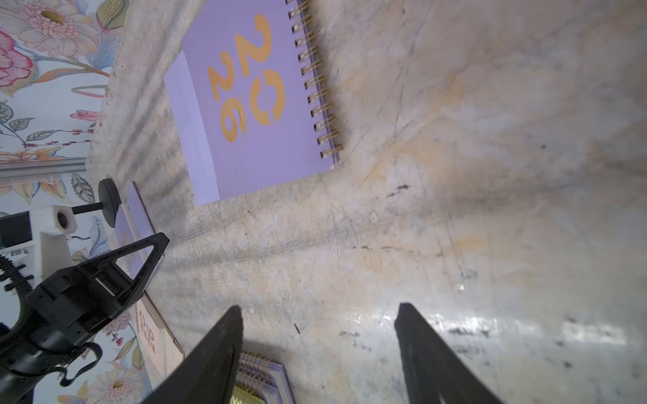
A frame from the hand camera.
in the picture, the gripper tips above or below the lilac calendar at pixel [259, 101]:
below
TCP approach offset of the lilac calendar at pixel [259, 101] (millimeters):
122
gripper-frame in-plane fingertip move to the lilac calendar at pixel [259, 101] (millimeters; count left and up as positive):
[45, 69]
